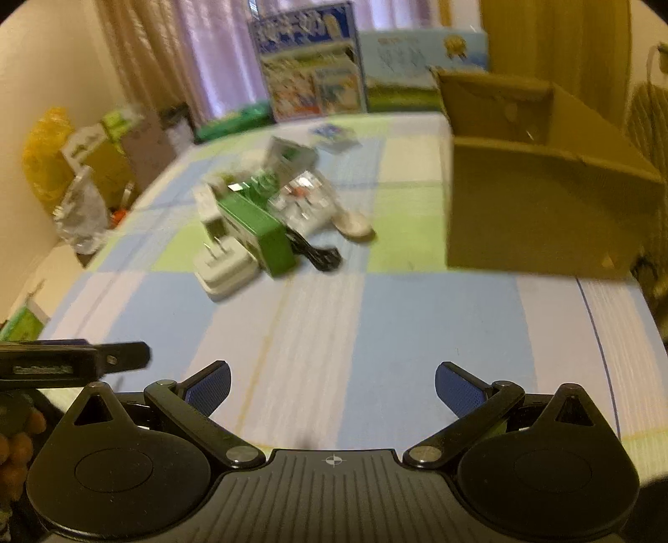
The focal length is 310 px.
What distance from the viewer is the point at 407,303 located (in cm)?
27.1

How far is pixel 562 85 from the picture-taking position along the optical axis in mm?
537

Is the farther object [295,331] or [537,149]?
[295,331]

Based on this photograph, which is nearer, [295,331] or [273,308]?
[295,331]

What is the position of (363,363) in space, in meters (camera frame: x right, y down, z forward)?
(0.024, 0.058, 0.239)

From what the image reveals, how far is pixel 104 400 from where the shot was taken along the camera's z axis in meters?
0.064

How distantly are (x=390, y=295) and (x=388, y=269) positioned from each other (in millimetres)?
33

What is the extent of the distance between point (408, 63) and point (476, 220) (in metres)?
0.494

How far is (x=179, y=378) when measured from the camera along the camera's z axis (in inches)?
10.00

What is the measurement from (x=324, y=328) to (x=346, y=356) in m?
0.034

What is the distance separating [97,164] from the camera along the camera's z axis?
983mm

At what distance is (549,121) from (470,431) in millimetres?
576

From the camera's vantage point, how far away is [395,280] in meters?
0.293

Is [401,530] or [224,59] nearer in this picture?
[401,530]

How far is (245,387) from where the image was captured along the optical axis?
0.240 meters

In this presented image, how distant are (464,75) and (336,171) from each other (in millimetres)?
273

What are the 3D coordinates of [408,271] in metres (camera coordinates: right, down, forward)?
(0.073, -0.017, 0.298)

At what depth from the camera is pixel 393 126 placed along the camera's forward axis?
55.9 cm

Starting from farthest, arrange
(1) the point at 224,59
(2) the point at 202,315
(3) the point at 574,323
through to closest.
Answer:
1. (1) the point at 224,59
2. (2) the point at 202,315
3. (3) the point at 574,323

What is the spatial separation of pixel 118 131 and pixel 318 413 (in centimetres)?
163.8

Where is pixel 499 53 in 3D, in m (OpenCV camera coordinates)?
(0.417, -0.589, 0.534)

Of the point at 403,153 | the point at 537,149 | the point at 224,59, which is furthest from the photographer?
the point at 224,59

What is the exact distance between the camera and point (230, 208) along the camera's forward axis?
33.4cm
